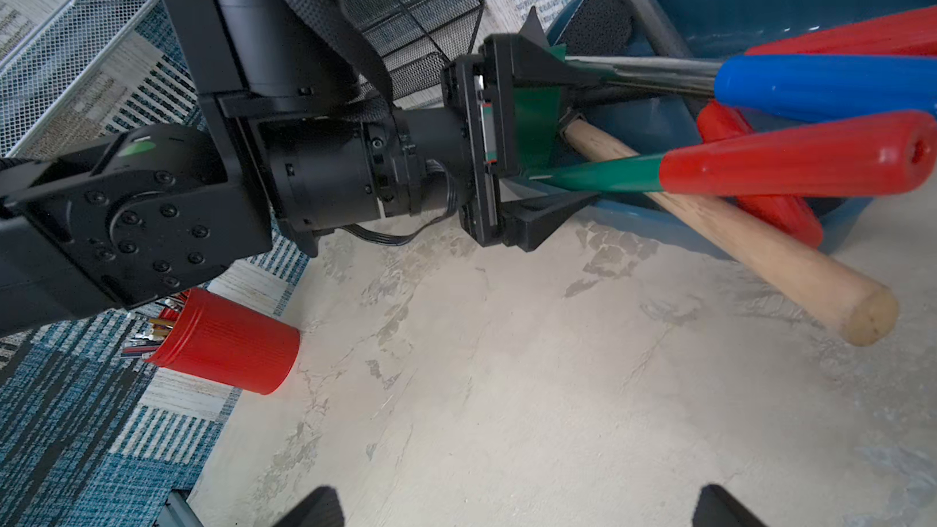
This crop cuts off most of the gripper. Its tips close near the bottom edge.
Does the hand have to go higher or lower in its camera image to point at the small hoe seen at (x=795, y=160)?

up

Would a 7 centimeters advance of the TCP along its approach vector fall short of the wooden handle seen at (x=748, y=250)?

yep

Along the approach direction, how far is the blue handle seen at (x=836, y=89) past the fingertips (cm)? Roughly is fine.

13 centimeters

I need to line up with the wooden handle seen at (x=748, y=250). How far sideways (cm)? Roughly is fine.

right 11 centimeters

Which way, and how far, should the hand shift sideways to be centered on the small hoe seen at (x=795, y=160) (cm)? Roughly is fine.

right 11 centimeters

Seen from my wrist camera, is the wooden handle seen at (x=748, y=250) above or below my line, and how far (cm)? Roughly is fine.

up 2 centimeters

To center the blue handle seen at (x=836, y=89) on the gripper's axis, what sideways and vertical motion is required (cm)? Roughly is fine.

right 14 centimeters, up 9 centimeters

